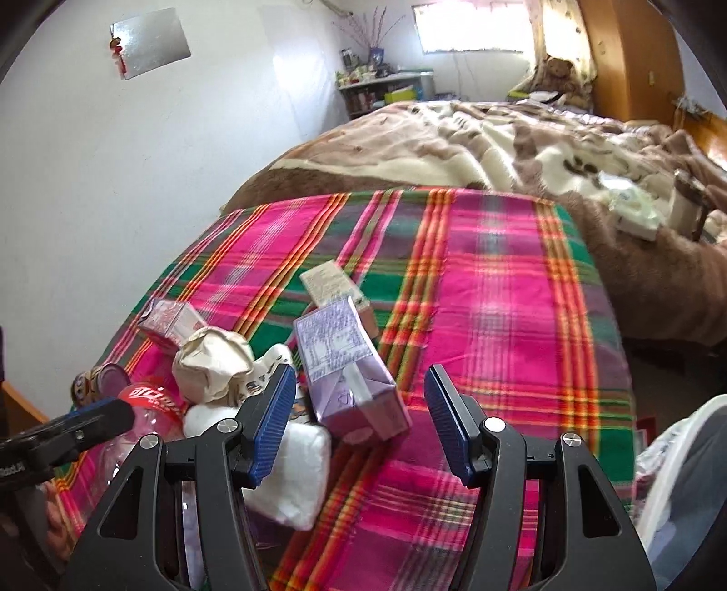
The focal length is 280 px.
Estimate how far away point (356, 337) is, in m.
0.135
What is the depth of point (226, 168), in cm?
122.2
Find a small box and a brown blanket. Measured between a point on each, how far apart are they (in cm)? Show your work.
Small box: pixel (352, 388), depth ≈ 11.8 cm
Brown blanket: pixel (518, 152), depth ≈ 52.0 cm
Gap in the image plane ≈ 55.6 cm
Depth gap = 52.0 - 11.8 = 40.2 cm
Straight-line distance = sqrt(gap in the image plane^2 + depth gap^2) = sqrt(55.6^2 + 40.2^2) = 68.6 cm
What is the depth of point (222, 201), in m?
1.256
